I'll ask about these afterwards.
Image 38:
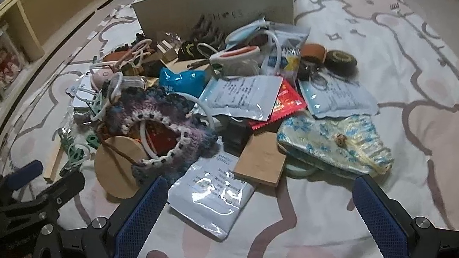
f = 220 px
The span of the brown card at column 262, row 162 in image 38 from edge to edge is 0.044 m.
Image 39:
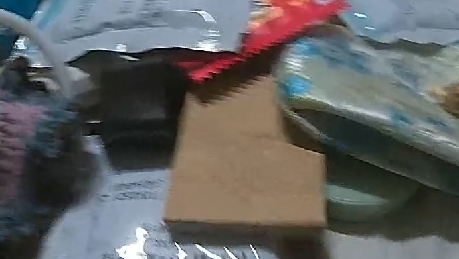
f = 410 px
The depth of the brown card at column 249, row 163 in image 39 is 0.114 m.
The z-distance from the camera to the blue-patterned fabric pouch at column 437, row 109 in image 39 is 0.116 m.
